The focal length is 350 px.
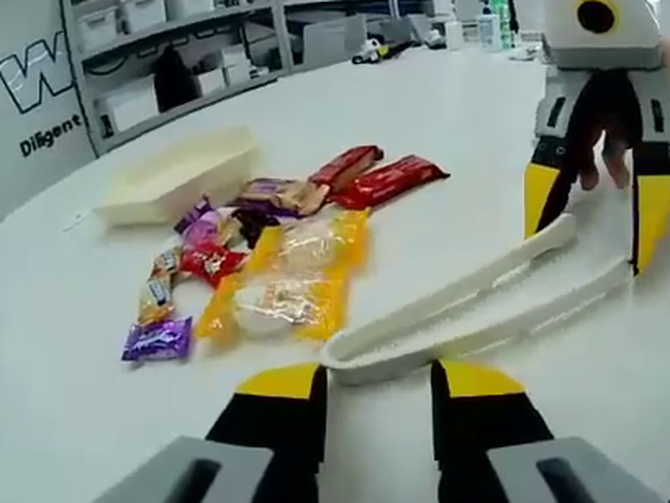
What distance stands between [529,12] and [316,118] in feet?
15.932

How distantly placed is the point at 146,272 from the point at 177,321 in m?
0.087

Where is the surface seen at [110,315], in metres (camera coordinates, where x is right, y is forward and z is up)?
(-0.155, 0.199, -0.048)

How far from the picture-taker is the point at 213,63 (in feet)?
7.321

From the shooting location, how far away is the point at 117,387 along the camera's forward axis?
0.146 m

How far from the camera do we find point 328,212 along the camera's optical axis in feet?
0.683

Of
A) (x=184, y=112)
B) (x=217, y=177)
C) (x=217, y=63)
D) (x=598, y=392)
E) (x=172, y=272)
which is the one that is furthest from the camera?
(x=217, y=63)

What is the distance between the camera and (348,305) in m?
0.167

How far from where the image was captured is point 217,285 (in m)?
0.195

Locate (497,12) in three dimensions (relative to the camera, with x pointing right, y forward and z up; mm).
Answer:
(551, 898, 833)

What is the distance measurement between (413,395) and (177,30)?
255.5 centimetres

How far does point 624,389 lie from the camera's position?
8.8cm

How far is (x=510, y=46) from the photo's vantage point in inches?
38.09

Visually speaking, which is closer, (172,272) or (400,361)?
(400,361)

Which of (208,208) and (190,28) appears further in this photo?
(190,28)

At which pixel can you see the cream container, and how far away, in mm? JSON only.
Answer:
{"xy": [176, 174], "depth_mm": 403}

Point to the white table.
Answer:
(45, 374)

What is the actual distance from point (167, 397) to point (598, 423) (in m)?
0.176

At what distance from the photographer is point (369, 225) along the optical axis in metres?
0.223
